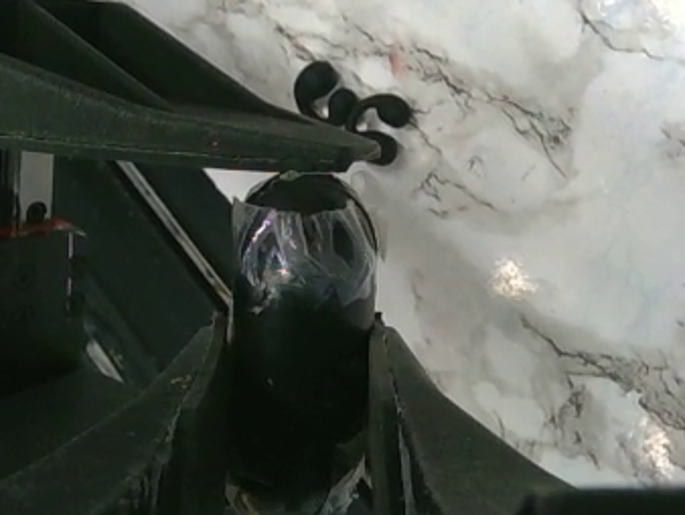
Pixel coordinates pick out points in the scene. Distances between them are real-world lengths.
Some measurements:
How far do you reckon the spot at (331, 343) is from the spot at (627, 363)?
17.0 centimetres.
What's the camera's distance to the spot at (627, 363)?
26.8 centimetres.
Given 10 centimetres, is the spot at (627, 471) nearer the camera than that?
No.
